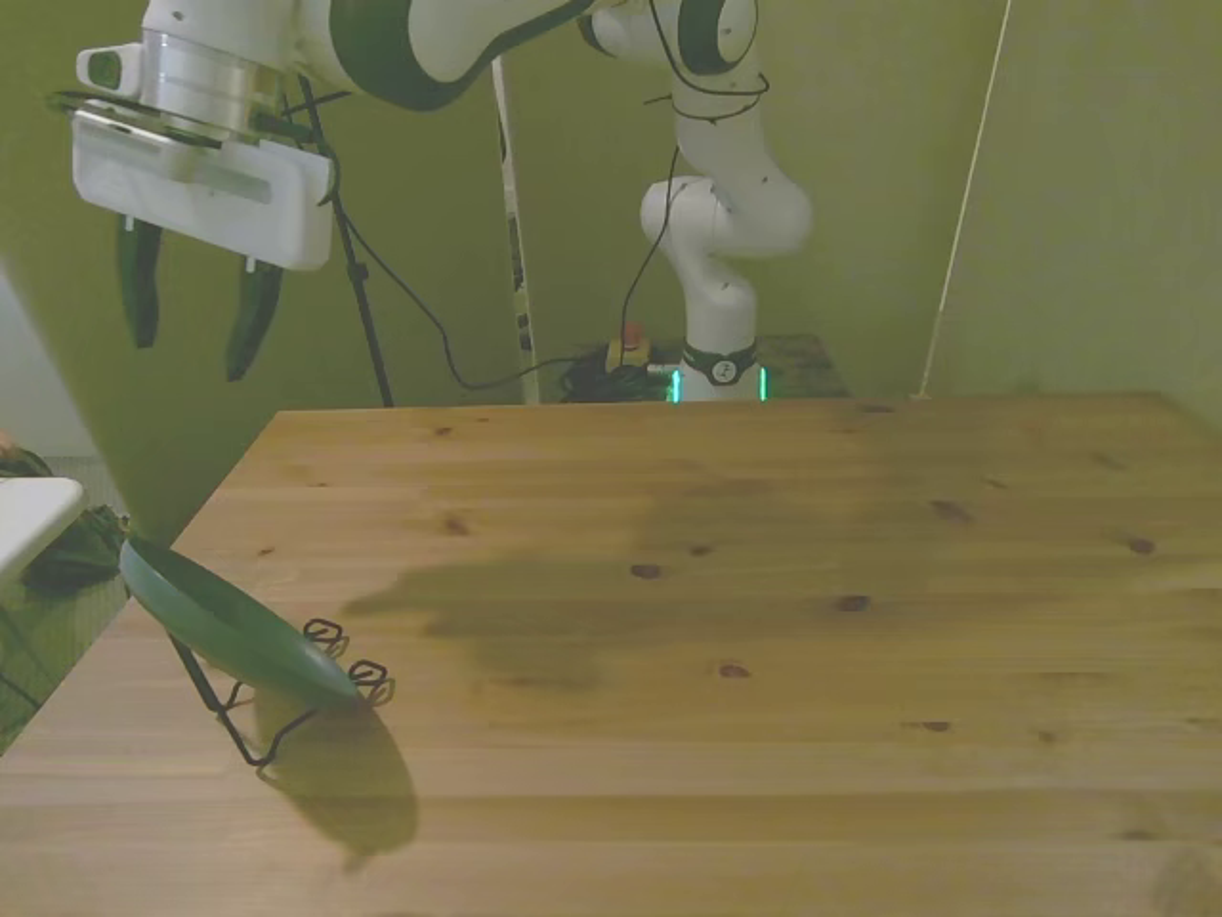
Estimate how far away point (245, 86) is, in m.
0.491
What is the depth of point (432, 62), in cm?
49.4
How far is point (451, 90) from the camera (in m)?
0.521
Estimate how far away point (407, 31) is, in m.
0.476
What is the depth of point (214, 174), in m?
0.516
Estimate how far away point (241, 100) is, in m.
0.493
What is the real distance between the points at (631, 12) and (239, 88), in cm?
45.5
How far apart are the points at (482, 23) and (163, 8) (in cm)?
20.0
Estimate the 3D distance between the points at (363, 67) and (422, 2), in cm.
5.7
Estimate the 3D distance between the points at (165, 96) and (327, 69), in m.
0.112
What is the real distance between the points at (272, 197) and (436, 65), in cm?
14.3
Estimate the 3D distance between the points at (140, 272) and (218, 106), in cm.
15.2
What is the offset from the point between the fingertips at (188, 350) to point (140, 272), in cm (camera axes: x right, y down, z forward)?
-2.6, -5.7, -1.8
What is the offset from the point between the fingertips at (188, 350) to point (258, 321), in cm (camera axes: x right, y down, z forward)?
6.3, -1.9, -1.6
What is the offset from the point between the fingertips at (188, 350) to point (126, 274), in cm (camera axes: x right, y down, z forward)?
-3.7, -5.5, -1.6
